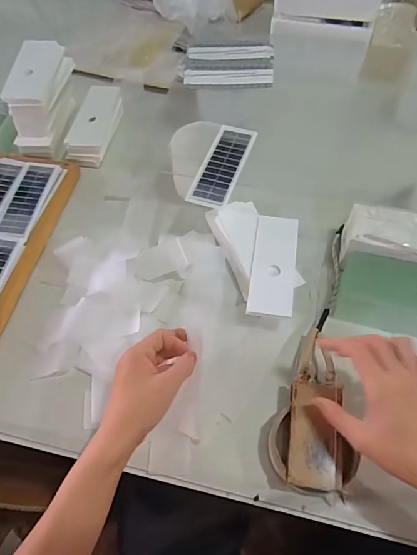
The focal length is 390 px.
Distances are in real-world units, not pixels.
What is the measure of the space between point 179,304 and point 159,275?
0.163ft

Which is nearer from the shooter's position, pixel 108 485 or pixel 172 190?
pixel 108 485

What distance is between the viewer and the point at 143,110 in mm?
705

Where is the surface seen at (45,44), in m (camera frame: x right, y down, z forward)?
(-0.268, -0.383, 0.636)

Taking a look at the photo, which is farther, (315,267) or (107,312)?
(315,267)

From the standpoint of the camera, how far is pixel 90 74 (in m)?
0.726

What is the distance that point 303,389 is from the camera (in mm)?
415

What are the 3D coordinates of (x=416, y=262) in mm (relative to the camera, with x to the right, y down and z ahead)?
(248, -18, 462)

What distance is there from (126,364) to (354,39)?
2.107ft

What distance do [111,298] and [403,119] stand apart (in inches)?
22.28

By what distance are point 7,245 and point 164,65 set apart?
0.478 meters

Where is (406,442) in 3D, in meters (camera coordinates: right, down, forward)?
(0.161, 0.135, 0.316)

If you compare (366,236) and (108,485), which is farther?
(366,236)

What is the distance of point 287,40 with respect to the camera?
2.192ft

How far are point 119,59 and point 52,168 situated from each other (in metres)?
0.325

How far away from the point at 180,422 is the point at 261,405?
0.093m

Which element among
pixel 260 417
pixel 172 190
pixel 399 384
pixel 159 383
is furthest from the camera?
pixel 172 190

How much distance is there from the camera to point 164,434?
1.386ft

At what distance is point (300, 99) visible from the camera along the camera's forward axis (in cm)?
71.3

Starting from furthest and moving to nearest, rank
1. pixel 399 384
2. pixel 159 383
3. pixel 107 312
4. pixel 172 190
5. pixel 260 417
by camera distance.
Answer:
pixel 172 190
pixel 107 312
pixel 260 417
pixel 159 383
pixel 399 384

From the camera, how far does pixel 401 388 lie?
33.4 cm

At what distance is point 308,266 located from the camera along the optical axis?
0.536 m

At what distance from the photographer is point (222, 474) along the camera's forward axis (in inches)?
16.00
